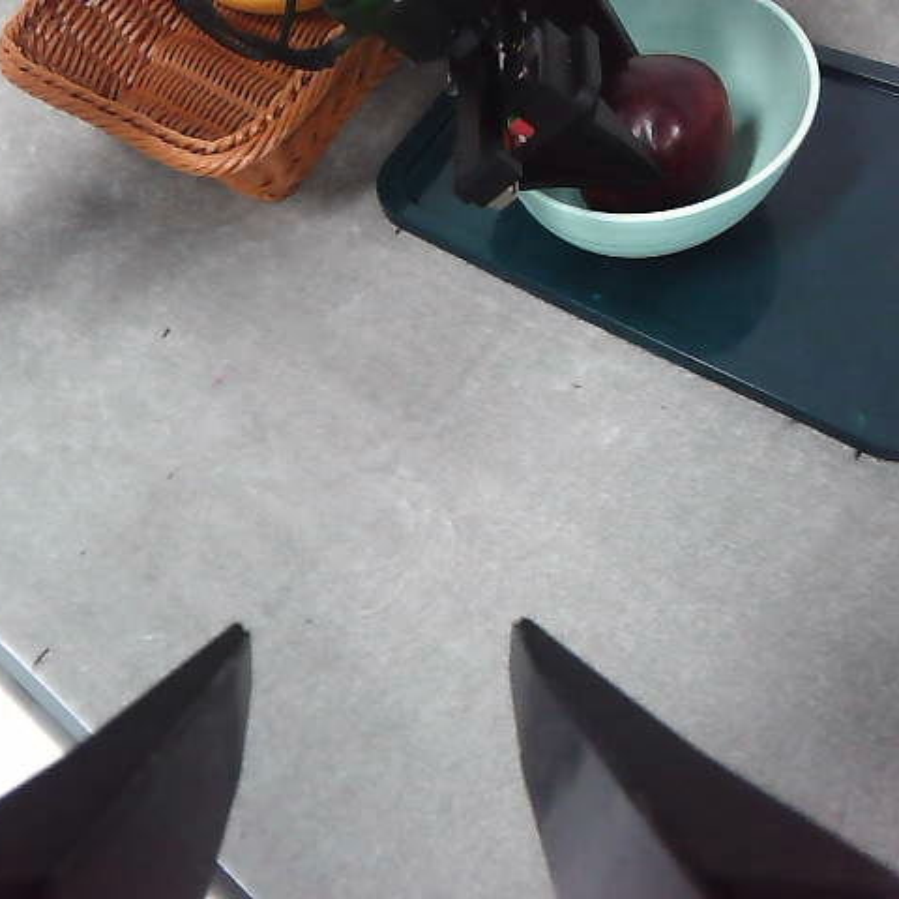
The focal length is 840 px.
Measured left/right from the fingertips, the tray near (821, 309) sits 171 mm right.
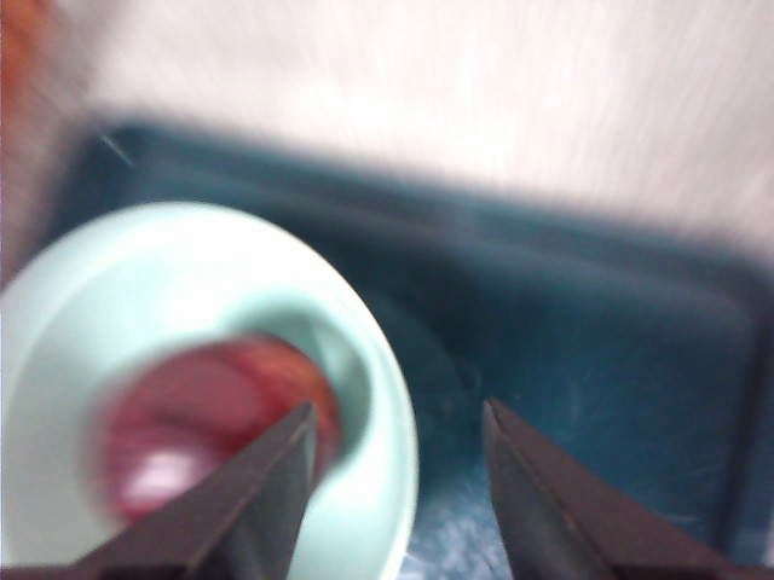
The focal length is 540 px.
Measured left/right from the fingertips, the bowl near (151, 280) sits 74 mm left.
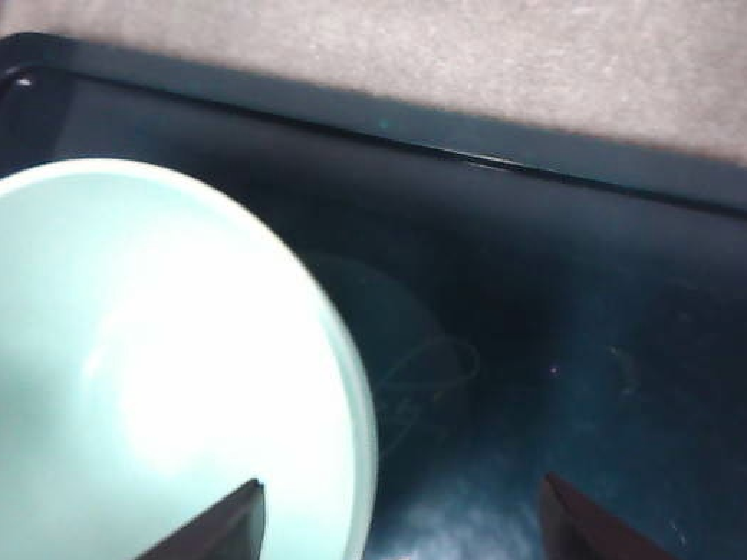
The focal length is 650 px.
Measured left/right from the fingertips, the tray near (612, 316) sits 51 mm right.
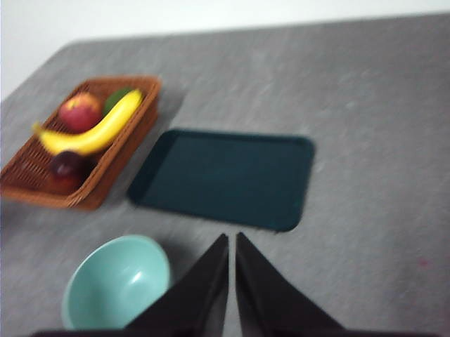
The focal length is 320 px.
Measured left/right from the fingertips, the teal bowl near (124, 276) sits 131 mm left.
